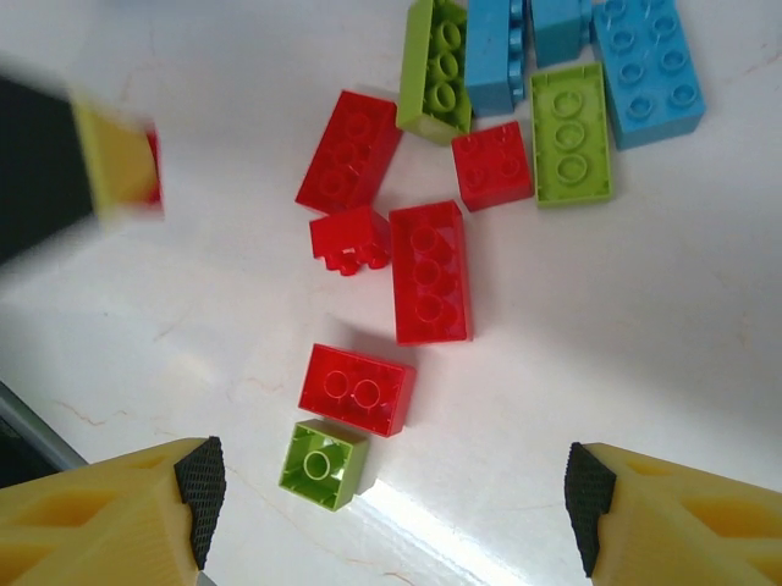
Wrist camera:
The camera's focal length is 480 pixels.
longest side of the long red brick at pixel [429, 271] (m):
0.062
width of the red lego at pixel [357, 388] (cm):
3.3
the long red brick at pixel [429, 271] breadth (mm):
34
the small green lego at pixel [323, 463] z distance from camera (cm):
22.9
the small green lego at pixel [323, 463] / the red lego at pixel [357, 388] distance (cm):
4.2
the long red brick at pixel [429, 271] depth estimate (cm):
21.8
